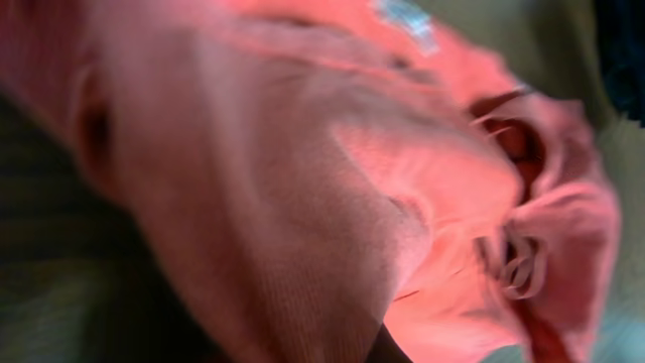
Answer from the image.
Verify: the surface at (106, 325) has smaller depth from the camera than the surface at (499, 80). Yes.
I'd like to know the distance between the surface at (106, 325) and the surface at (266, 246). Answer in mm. About 68 mm.
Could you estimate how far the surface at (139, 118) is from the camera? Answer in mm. About 113 mm.
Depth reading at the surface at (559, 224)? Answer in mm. About 244 mm.
